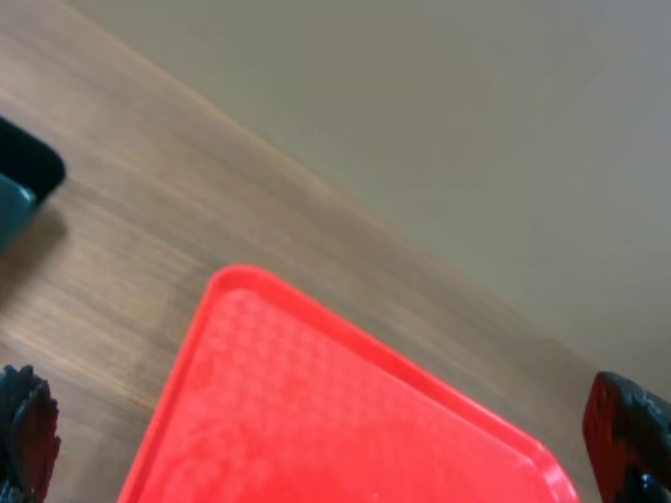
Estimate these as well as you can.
how much do we translate the arm in the plane at right angles to the fingers to target the red tray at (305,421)
Report lengths in m. Tell me briefly. Shift 0.009 meters left and 0.227 meters down.
